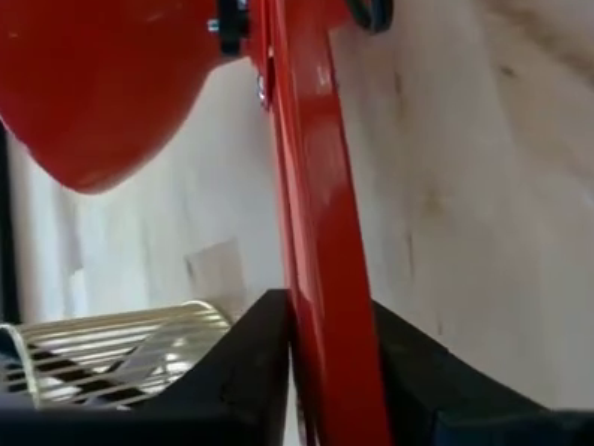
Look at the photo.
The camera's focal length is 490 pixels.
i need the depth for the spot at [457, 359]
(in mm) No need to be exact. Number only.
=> 72
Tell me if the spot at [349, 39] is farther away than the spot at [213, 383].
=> yes
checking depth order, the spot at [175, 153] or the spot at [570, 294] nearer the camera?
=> spot at [570, 294]
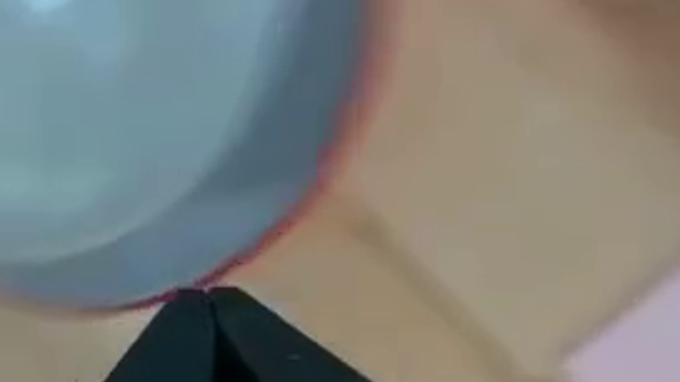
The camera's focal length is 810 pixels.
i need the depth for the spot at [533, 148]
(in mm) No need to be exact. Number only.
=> 269
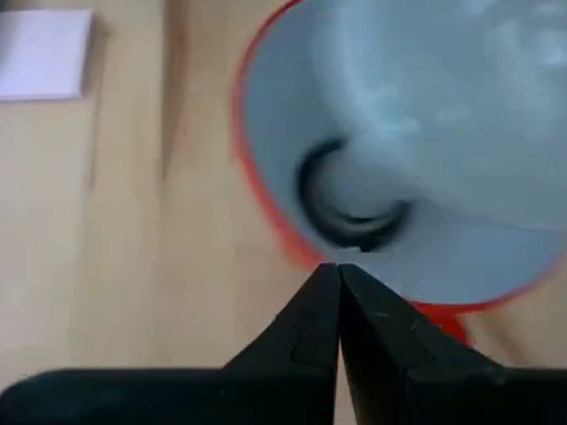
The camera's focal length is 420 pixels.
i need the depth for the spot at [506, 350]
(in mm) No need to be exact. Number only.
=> 234
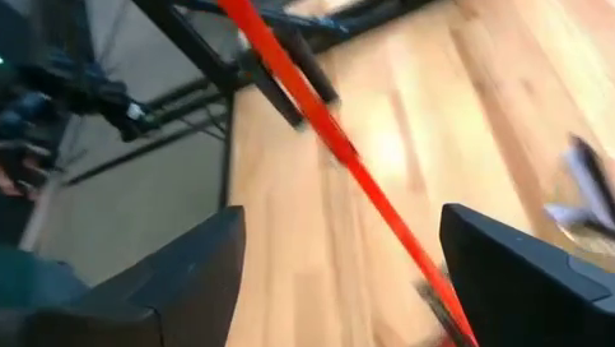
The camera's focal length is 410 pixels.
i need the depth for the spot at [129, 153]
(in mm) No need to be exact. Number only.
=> 2576
